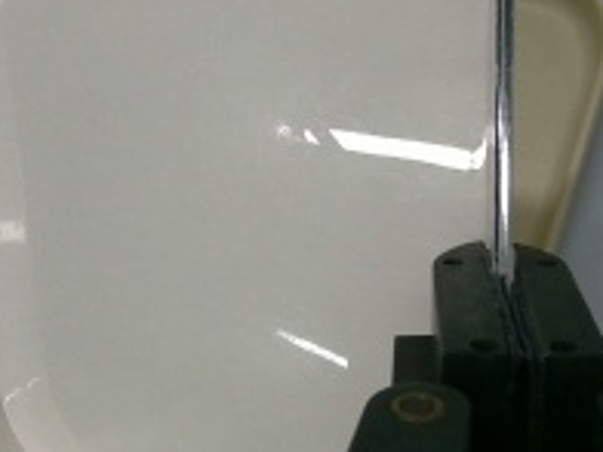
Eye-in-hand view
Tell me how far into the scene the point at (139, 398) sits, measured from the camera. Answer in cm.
18.6cm
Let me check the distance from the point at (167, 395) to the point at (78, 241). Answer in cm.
5.0cm
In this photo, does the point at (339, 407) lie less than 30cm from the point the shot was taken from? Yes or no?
yes
